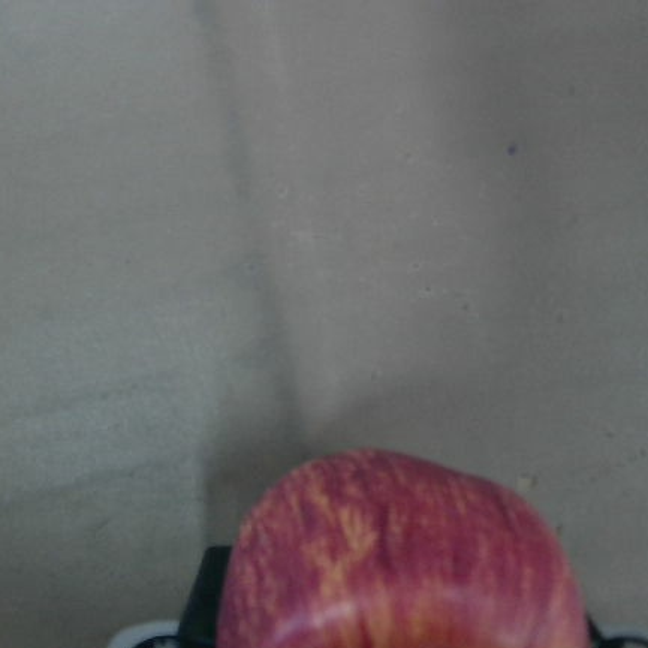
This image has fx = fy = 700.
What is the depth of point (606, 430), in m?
0.164
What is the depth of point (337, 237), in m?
0.158
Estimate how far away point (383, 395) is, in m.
0.162
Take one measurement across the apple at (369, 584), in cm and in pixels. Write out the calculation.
True span ≈ 5.5 cm
Edges: (225, 584), (576, 584)
Span in pixels = 576 − 225 = 351 px
